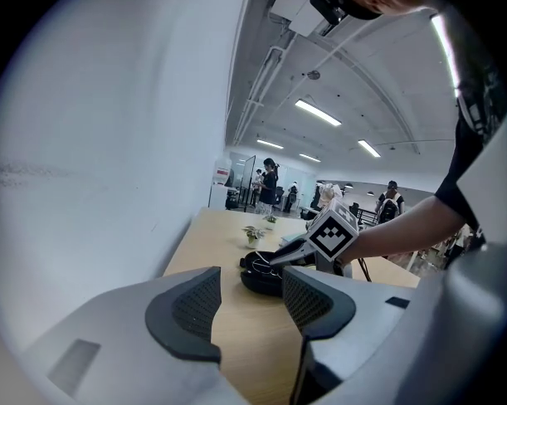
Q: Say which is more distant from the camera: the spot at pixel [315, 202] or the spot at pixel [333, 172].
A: the spot at pixel [333, 172]
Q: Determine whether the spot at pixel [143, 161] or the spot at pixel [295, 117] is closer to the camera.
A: the spot at pixel [143, 161]
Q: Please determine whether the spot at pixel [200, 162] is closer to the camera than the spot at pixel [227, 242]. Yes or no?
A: no
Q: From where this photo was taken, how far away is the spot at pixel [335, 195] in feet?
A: 6.9 feet
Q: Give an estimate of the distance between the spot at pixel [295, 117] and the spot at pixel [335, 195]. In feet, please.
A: 11.0 feet
